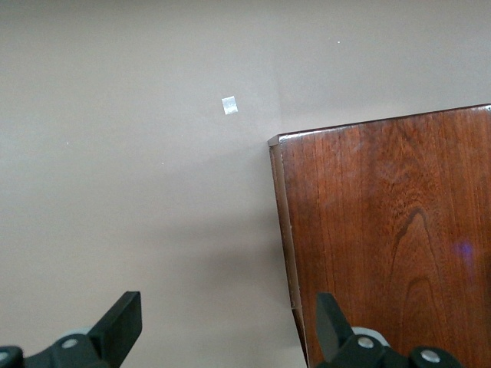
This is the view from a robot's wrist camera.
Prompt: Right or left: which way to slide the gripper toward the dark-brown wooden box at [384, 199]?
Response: Should be right.

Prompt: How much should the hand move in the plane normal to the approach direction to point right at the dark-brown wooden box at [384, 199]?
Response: Move 0.176 m to the right and 0.030 m up.

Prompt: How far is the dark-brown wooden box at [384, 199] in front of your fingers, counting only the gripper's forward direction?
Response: About 0.199 m.

